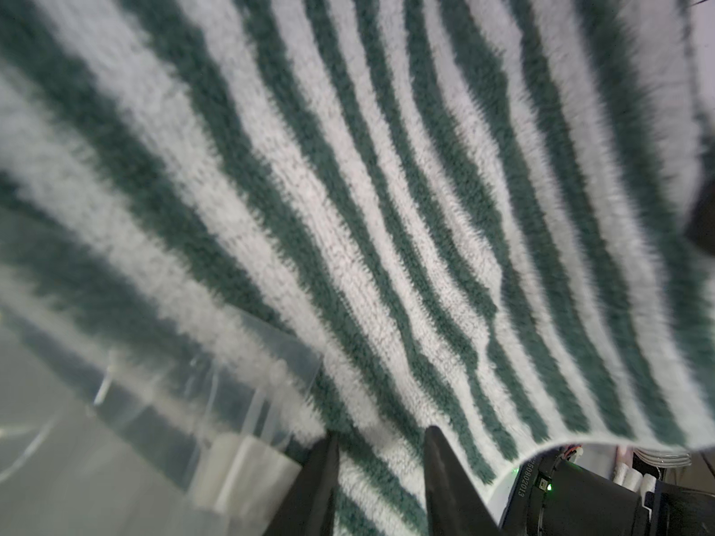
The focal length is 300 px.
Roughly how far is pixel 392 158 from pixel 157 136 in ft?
0.191

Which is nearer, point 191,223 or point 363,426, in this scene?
point 191,223

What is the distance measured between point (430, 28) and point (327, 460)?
4.46 inches

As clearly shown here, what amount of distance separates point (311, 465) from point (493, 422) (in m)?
0.089

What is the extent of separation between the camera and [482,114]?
88 mm

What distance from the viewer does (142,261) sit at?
0.061m

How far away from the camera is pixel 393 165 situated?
90 millimetres

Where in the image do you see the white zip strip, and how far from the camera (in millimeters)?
[241, 464], 78 millimeters

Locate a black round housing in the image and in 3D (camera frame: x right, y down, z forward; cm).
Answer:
[575,492], at (15.9, 15.3, 21.4)

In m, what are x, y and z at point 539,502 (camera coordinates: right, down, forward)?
(0.137, 0.166, 0.222)

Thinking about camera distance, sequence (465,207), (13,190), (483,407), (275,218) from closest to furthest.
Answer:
(13,190) → (275,218) → (465,207) → (483,407)

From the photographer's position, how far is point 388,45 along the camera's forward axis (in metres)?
0.081

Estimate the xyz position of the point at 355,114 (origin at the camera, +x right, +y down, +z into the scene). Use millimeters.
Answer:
(0, -39, 81)

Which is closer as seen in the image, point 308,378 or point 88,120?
point 88,120

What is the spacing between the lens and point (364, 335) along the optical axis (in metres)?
0.096

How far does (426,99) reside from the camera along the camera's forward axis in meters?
0.087

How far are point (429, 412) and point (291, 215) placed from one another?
86 mm

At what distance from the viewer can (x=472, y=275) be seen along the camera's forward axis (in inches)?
4.19

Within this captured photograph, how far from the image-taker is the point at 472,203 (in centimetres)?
9.7
